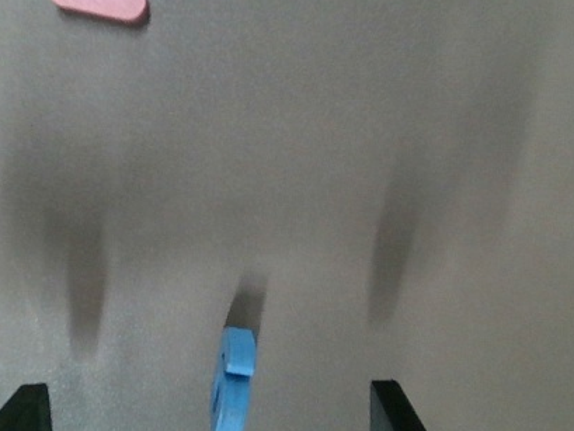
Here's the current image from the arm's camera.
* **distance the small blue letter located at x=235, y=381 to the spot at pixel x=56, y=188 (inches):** 3
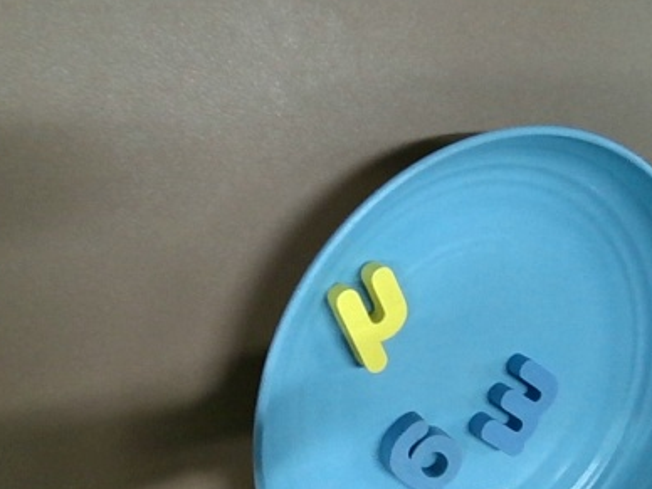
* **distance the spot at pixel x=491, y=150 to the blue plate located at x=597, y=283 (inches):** 3
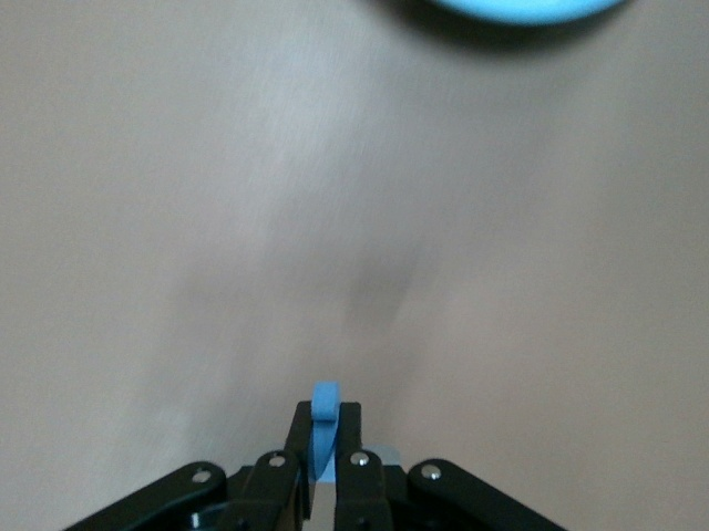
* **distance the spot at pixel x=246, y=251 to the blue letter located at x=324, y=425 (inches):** 4
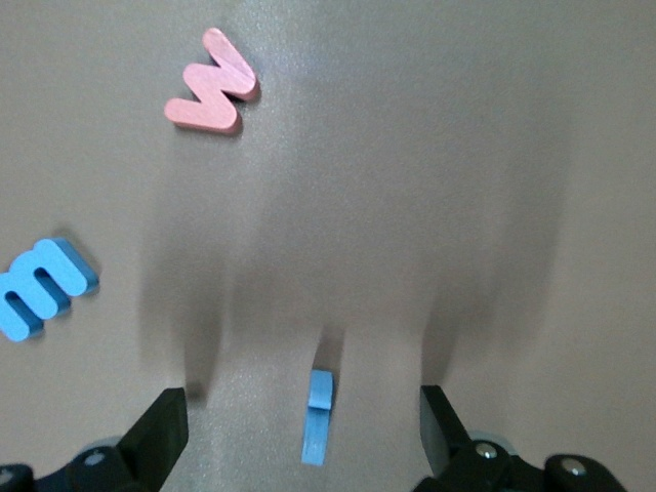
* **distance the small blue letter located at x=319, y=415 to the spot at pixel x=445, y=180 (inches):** 4
